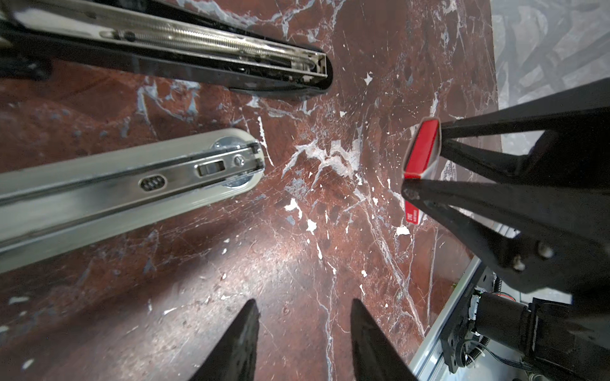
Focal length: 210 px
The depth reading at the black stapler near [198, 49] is 0.10 m.
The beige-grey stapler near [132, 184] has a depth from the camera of 0.09 m.
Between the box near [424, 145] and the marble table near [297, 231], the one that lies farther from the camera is the marble table.
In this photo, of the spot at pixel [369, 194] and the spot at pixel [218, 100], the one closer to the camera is the spot at pixel [218, 100].
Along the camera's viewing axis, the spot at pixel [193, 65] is 0.10 m out.
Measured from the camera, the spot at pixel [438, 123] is 0.13 m away.
